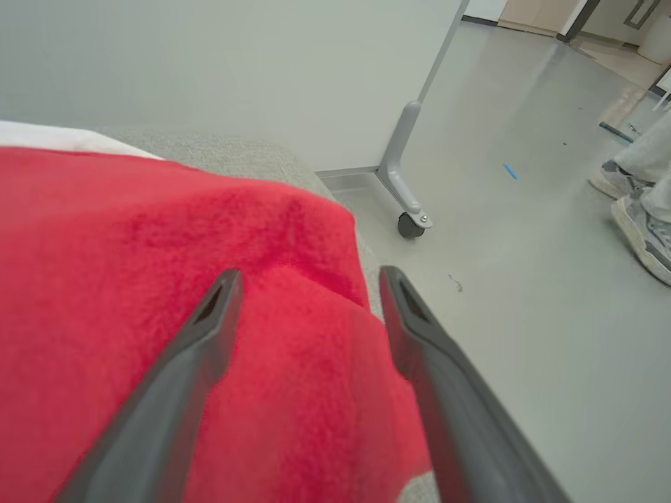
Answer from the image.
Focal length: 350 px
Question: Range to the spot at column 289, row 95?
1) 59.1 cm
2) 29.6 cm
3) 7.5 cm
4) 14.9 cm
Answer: 1

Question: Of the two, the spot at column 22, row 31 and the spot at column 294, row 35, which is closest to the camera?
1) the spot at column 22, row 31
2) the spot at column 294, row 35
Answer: 1

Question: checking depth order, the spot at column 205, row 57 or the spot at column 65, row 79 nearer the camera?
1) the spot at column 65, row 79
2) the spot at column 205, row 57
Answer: 1

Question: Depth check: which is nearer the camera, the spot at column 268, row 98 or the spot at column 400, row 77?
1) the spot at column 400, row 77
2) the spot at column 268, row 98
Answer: 2

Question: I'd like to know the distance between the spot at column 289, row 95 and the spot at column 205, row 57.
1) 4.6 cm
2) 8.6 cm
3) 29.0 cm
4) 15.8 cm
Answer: 4

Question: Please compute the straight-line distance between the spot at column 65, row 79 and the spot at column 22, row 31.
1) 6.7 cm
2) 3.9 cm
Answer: 1

